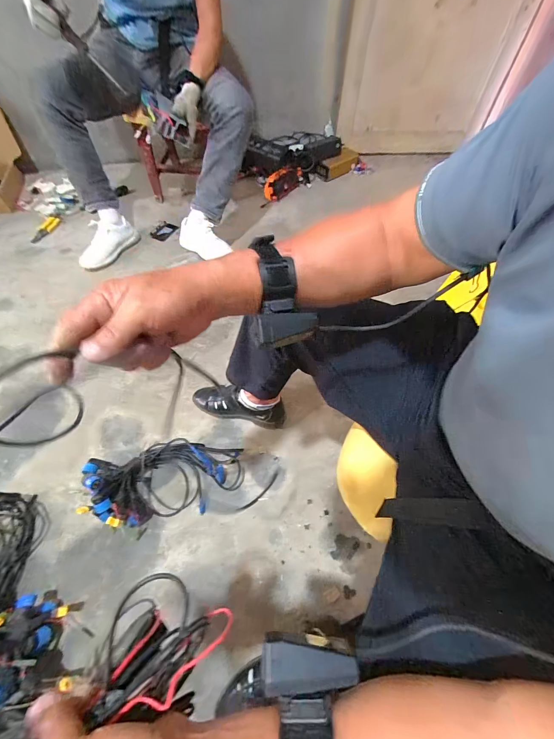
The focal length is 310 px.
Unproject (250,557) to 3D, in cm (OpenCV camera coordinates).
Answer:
(-5.8, 43.9, 69.0)

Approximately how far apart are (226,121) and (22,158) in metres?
1.07

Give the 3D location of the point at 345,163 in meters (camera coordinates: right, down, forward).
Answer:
(0.345, -0.995, 1.526)

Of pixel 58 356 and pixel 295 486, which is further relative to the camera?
pixel 295 486

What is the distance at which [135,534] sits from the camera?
2.379ft

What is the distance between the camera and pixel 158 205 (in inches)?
57.45

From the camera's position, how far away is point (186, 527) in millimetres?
729

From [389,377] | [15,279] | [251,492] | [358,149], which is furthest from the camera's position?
[358,149]

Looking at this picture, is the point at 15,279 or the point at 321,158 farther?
the point at 321,158

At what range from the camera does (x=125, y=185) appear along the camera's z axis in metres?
1.44

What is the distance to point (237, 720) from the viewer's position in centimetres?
20.2

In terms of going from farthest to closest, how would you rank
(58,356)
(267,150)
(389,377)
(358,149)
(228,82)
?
(358,149)
(267,150)
(228,82)
(389,377)
(58,356)

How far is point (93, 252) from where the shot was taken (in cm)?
113.9

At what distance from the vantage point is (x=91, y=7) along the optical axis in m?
1.00

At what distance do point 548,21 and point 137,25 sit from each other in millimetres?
1728

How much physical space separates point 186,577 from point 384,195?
1790 mm

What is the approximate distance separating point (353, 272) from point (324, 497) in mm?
627

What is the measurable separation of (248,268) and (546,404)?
262mm

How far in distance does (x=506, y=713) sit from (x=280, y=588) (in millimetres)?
564

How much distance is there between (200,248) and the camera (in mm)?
1129

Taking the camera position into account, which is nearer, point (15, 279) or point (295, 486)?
point (295, 486)

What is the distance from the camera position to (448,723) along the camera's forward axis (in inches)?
7.27

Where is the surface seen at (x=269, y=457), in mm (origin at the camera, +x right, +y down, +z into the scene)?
(-15, 244, 818)
